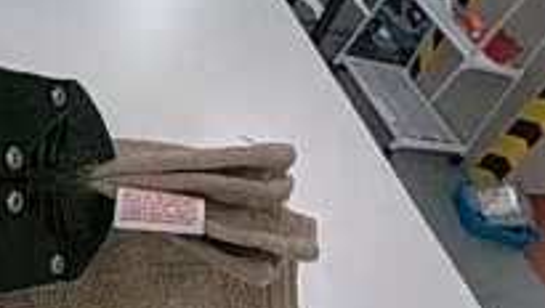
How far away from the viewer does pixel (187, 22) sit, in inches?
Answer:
22.5 in
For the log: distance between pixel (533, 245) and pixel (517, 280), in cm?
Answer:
30.5 cm
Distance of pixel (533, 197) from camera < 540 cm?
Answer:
yes
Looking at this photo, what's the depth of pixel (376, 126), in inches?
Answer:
92.1 in
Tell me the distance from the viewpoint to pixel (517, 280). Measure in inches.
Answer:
77.2 in
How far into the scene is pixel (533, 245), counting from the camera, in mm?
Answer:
2203 mm
